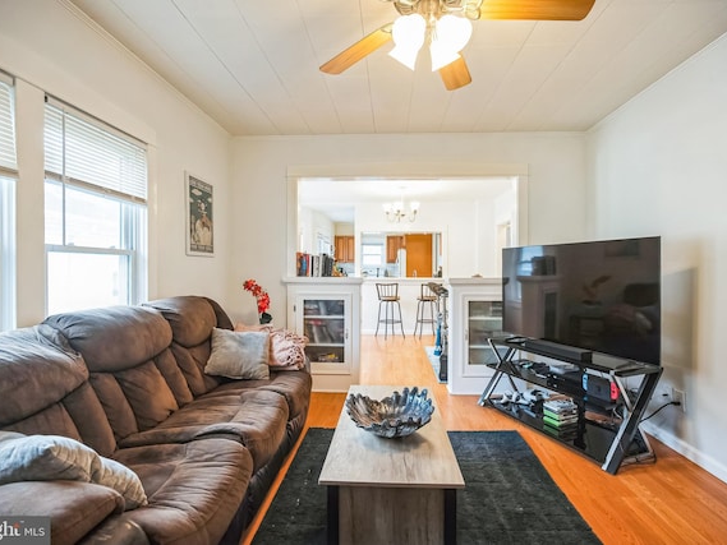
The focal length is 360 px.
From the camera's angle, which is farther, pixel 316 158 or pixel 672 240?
pixel 316 158

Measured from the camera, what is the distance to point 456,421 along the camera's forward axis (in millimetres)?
2869

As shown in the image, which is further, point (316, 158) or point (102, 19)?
point (316, 158)

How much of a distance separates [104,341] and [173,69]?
1819 millimetres

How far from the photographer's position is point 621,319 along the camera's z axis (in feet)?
7.55

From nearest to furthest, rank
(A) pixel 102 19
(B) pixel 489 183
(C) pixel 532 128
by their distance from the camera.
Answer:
(A) pixel 102 19
(C) pixel 532 128
(B) pixel 489 183

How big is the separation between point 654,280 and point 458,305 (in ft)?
5.29

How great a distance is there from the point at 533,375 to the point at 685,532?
121 cm

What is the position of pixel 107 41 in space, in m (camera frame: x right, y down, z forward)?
(-1.44, -1.31, 2.07)

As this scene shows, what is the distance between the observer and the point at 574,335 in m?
2.57

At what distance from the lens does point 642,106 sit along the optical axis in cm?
267

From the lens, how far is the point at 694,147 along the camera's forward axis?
2.22 metres

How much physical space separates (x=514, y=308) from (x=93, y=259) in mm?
3033

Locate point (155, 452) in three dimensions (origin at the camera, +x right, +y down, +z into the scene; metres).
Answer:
(-0.89, 0.78, 1.57)

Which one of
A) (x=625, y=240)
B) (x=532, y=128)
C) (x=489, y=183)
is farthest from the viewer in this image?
(x=489, y=183)

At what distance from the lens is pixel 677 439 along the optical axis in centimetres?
235

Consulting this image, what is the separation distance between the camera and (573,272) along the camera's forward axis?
2.59 meters

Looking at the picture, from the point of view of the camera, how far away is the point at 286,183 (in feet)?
12.0

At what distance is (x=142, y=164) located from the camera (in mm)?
2424

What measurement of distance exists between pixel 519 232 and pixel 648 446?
196cm

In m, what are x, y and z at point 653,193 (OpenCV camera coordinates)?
(2.10, -0.57, 2.56)

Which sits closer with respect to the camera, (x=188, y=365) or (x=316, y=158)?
(x=188, y=365)

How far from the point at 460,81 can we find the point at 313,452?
2402 mm
